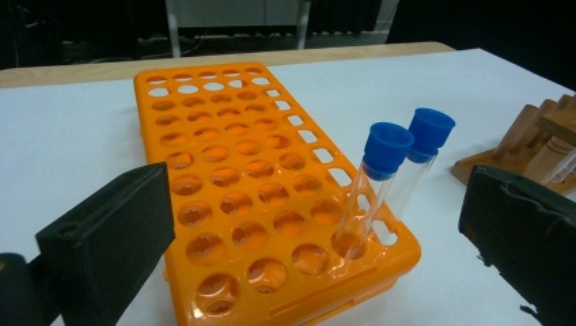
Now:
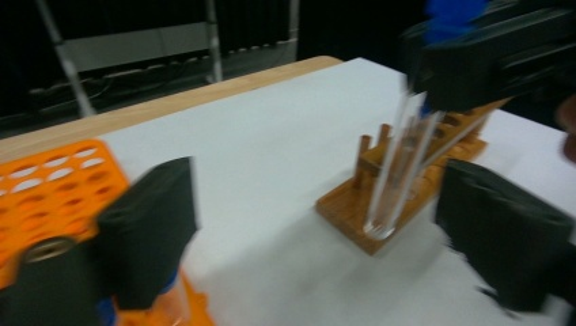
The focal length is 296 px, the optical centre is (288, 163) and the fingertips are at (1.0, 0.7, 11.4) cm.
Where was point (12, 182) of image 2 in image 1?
[201, 81]
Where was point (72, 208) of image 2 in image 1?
[257, 111]
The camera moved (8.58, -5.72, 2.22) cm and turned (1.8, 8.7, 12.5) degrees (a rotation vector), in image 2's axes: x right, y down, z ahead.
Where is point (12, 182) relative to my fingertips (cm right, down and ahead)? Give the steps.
Same point in image 1: (201, 81)
Lens distortion: small
Corrected for the turn = (201, 81) rotated by (-1.8, -8.7, -12.5) degrees = (135, 113)
Parallax in x = 135 - 12 = 123 px
Pixels from centre = 135 - 288 = -153 px
Depth = (focal length * move right - pixels from centre * move ahead) / parallax = (296 * 8.58 - (-153) * 2.22) / 123 = (2539.68 - (-339.66)) / 123 = 2879.34 / 123 = 23.4 cm
Right of the camera ~ -22.0 cm
Down from the camera ~ 1.5 cm
From the fingertips = (right, down, depth) - fingertips = (-22.0, 1.5, 23.4) - (1.0, 0.7, 11.4) = (-23.0, 0.8, 12.0) cm
Between the fingers? no
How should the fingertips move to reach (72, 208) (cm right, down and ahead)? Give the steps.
Same point in image 1: (257, 111)
Lens distortion: small
Corrected for the turn = (257, 111) rotated by (-1.8, -8.7, -12.5) degrees = (201, 132)
Parallax in x = 201 - 72 = 129 px
Pixels from centre = 201 - 288 = -87 px
Depth = (focal length * move right - pixels from centre * move ahead) / parallax = (296 * 8.58 - (-87) * 2.22) / 129 = (2539.68 - (-193.14)) / 129 = 2732.82 / 129 = 21.2 cm
Right of the camera ~ -15.6 cm
Down from the camera ~ 3.3 cm
From the fingertips = (right, down, depth) - fingertips = (-15.6, 3.3, 21.2) - (1.0, 0.7, 11.4) = (-16.6, 2.6, 9.8) cm
Between the fingers? no
